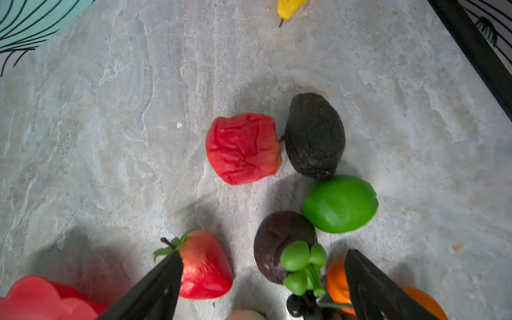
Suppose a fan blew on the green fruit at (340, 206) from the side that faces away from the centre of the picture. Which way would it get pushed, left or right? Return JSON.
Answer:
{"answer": "left"}
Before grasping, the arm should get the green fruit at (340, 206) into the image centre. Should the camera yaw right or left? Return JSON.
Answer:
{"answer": "right"}
